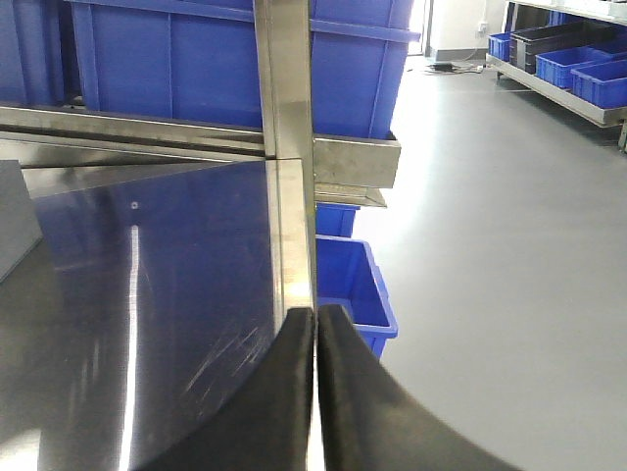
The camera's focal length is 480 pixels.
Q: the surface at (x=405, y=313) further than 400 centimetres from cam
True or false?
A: false
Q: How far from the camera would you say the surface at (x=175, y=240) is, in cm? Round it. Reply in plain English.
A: The depth is 46 centimetres.
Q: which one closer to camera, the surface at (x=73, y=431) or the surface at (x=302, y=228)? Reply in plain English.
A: The surface at (x=73, y=431), it seems.
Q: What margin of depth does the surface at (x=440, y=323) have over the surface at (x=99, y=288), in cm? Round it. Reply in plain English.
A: Looks like 115 centimetres.
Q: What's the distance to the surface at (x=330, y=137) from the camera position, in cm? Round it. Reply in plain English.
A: It's about 71 centimetres away.
